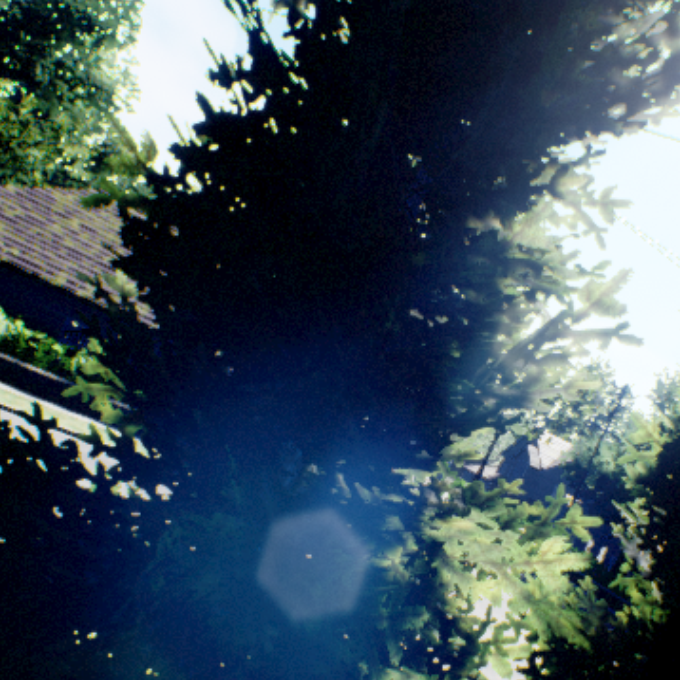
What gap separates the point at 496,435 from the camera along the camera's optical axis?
2238 inches

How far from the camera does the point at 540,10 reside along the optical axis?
165 inches

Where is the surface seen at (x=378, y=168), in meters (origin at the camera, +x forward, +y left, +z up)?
(4.58, -0.31, 1.18)

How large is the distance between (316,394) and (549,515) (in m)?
2.18

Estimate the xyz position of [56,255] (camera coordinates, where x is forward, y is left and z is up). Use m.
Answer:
(25.03, 10.06, 2.77)

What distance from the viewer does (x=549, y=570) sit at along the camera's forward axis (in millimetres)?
3639

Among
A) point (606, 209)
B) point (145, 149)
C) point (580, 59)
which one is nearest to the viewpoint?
point (580, 59)

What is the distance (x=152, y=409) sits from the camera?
4580mm

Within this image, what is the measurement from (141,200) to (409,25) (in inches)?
95.1

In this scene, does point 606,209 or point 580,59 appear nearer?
point 580,59

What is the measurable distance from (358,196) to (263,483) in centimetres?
243

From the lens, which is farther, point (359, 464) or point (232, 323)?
point (359, 464)

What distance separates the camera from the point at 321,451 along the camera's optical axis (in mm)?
4973

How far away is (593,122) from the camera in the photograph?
386 centimetres

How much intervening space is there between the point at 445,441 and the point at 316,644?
65.8 inches

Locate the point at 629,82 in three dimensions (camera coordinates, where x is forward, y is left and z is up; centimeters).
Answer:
(513, -243, 211)

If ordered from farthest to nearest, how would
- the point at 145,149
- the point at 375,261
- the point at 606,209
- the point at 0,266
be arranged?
1. the point at 0,266
2. the point at 145,149
3. the point at 606,209
4. the point at 375,261

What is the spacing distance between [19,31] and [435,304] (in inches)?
3330

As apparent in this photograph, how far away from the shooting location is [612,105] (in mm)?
5323

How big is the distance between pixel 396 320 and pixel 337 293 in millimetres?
431

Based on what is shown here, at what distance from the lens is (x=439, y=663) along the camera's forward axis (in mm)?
4436

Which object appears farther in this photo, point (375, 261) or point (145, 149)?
point (145, 149)

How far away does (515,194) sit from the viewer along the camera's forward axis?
14.9 feet
